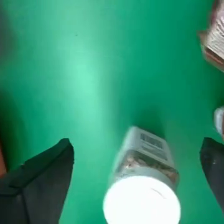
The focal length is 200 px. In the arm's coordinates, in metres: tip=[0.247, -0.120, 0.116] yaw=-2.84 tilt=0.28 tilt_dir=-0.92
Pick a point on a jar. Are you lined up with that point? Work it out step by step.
Jar: pixel (142, 180)
Where the gripper would land: (138, 122)
Error right in the picture ~ 0.003 m
Error up in the picture ~ -0.021 m
Picture right, in the arm's axes = (cos(yaw), sin(yaw)) = (cos(-2.84), sin(-2.84)) = (-0.955, -0.297)
Picture up, in the arm's axes = (-sin(yaw), cos(yaw)) = (0.297, -0.955)
Move = error right * picture right + error up * picture up = 0.003 * (-0.955, -0.297) + (-0.021) * (0.297, -0.955) = (-0.009, 0.019) m
Goal = tip + move = (0.247, -0.120) + (-0.009, 0.019) = (0.238, -0.101) m
Distance to move = sqrt((-0.009)**2 + 0.019**2) = 0.021 m
Lined up (within 0.02 m)? 0.021 >= 0.02, so no
